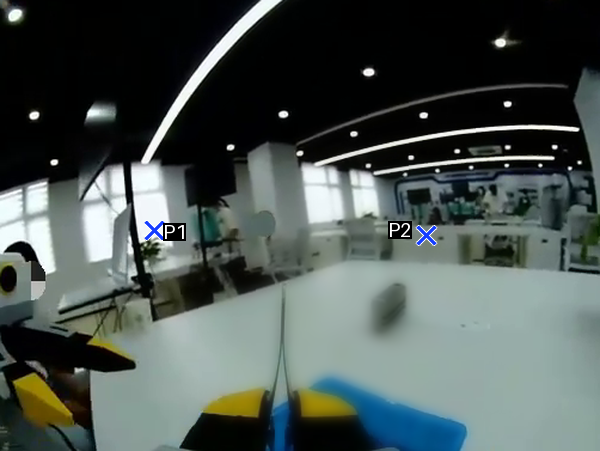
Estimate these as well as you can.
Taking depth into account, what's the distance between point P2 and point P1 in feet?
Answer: 13 feet
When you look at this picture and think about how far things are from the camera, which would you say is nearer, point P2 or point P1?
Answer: Point P2, it seems.
